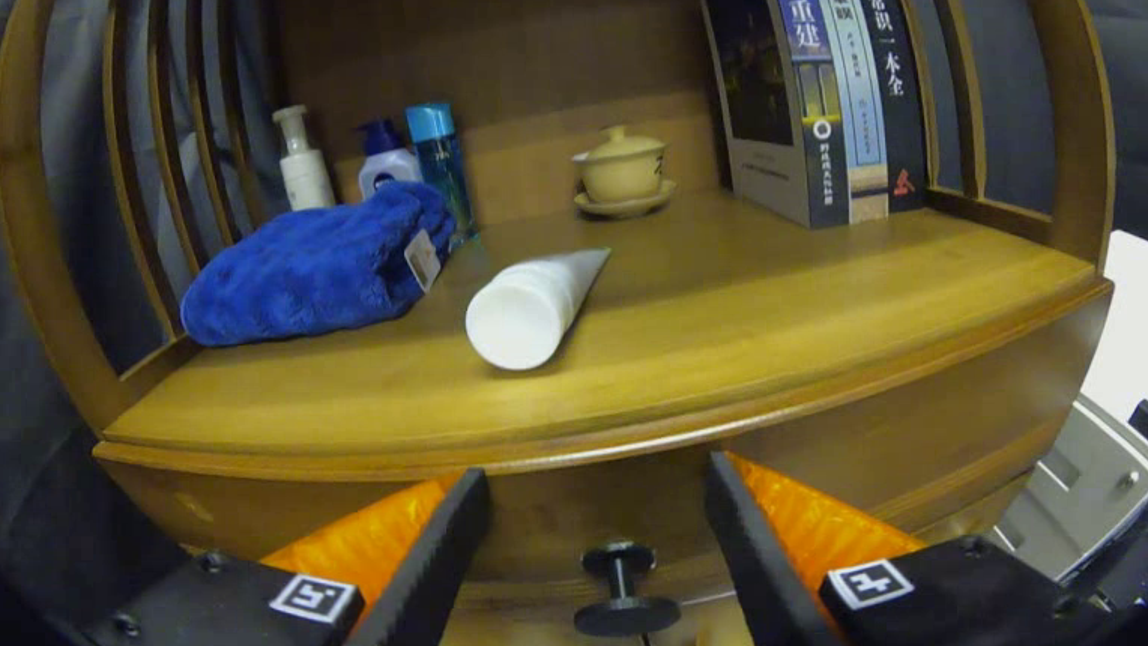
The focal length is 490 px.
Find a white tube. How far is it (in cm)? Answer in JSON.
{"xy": [532, 308], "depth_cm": 18.5}
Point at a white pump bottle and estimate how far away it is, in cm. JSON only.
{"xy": [302, 158], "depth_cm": 41.0}
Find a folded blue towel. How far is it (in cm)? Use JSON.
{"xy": [319, 268], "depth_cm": 24.8}
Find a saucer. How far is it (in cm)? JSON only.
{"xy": [625, 206], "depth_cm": 40.1}
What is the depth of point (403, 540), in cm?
9.9
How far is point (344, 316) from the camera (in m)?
0.26
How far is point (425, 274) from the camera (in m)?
0.32
